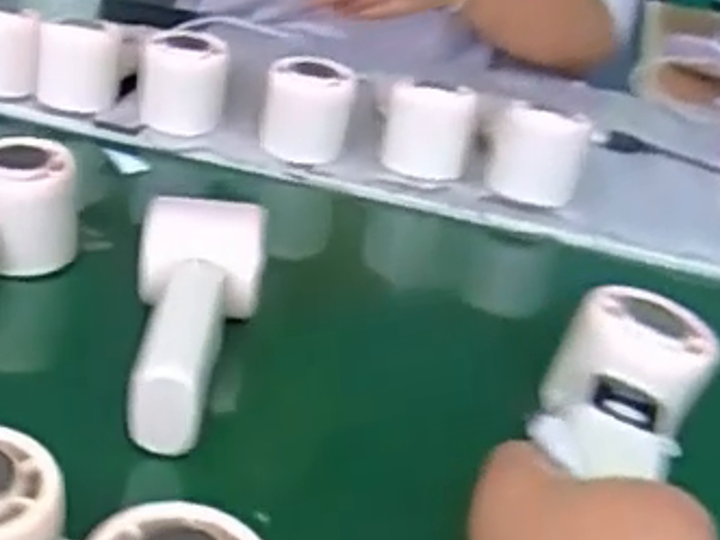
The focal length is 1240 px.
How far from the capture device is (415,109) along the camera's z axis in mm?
788

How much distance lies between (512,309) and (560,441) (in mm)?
367

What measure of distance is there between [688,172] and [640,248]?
5.69 inches

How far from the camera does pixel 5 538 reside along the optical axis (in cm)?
35.0

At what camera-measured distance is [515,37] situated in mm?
1109

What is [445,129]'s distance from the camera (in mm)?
791

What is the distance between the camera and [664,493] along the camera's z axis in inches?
16.85

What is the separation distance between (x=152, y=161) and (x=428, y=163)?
0.176 meters

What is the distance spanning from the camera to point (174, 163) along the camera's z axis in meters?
0.798

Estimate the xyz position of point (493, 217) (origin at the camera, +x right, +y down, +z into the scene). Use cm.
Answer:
(8.0, -3.2, 78.6)

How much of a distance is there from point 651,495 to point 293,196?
426 mm

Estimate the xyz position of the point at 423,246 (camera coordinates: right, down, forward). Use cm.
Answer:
(3.9, -1.5, 81.2)

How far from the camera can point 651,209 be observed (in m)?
0.805

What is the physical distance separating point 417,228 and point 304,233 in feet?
0.251

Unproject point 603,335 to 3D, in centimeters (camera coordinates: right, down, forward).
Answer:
(9.9, 2.7, 53.4)

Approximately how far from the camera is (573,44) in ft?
3.667

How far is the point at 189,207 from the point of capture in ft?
1.964
